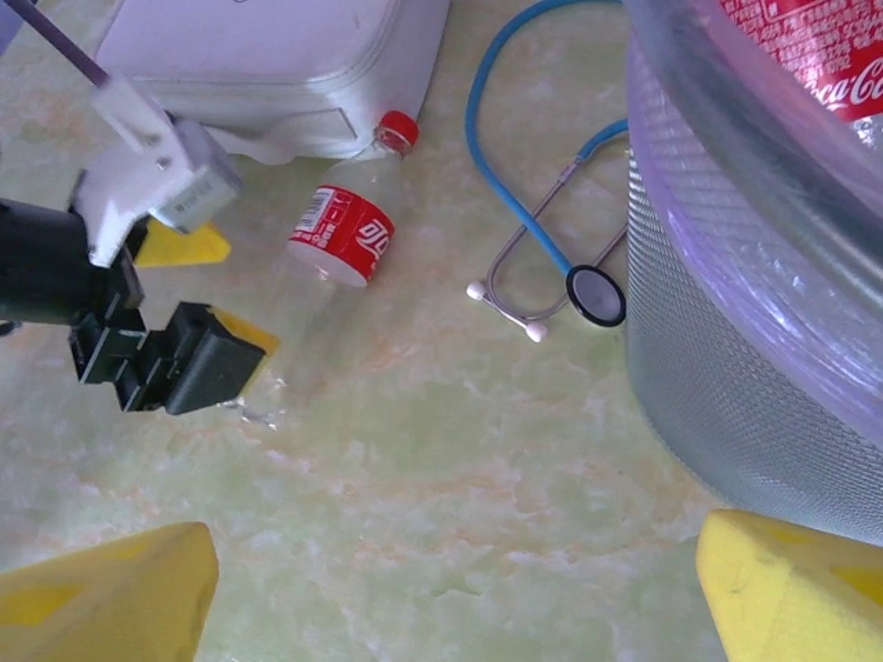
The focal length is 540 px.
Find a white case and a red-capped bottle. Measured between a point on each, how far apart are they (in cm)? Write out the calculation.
White case: pixel (290, 79), depth ≈ 36.4 cm
Red-capped bottle: pixel (341, 235), depth ≈ 35.6 cm
Gap across the image ≈ 11.4 cm
Depth gap = 36.4 - 35.6 = 0.8 cm
Distance = sqrt(gap across the image^2 + depth gap^2) = sqrt(11.4^2 + 0.8^2) = 11.4 cm
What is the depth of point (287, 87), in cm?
36.7
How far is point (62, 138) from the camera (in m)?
0.544
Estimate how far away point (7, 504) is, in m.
0.409
